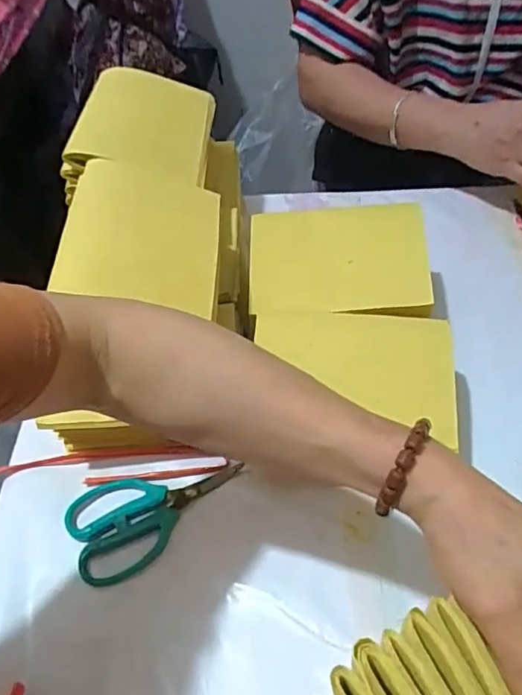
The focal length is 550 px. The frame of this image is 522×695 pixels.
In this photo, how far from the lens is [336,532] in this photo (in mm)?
445

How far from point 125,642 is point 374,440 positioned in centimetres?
28.2

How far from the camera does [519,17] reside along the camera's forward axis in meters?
0.718

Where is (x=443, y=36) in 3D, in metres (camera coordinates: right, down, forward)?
(0.235, -0.399, 0.723)

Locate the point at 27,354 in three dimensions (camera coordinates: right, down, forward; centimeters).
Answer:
(-10.0, 0.3, 24.3)

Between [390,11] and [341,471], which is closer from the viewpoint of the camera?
[341,471]

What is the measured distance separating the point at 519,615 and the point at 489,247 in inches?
20.29

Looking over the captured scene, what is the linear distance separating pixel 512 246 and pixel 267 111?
61.1 centimetres

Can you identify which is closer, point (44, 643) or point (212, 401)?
point (212, 401)

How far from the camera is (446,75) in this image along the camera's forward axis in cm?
75.4

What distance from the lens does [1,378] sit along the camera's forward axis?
0.778 feet

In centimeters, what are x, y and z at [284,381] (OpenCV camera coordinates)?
(1.2, 1.8, 28.5)

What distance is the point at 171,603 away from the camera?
42.3 centimetres

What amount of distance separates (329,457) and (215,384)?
68 millimetres

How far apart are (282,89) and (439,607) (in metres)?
1.013

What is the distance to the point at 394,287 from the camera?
47.6 cm

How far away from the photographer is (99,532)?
17.77 inches

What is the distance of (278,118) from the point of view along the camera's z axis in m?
1.081

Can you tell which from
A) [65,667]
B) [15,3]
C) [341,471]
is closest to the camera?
[341,471]

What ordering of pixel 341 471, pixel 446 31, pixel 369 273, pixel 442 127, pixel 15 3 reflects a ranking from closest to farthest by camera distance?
pixel 341 471
pixel 369 273
pixel 442 127
pixel 446 31
pixel 15 3

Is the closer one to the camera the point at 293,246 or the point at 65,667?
the point at 65,667

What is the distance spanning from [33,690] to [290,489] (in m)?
0.238

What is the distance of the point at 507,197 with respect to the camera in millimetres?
688
